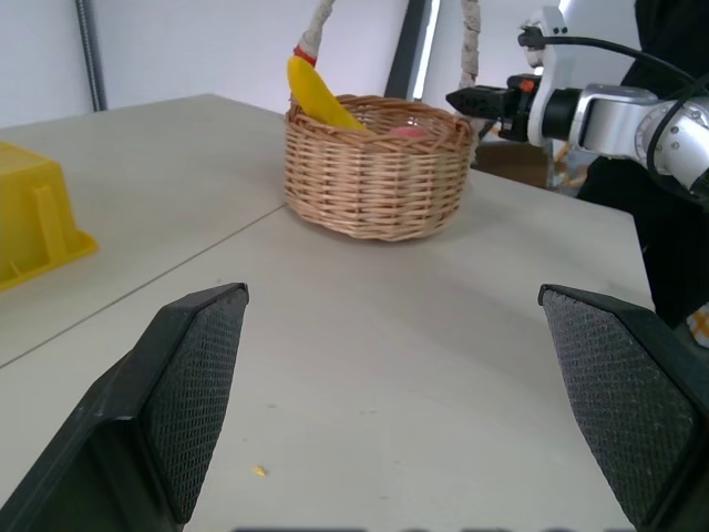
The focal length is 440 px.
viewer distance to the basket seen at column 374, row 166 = 37.2 cm.
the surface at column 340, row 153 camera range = 37.7 cm.
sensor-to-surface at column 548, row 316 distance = 10.0 cm.
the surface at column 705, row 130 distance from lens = 31.4 cm.
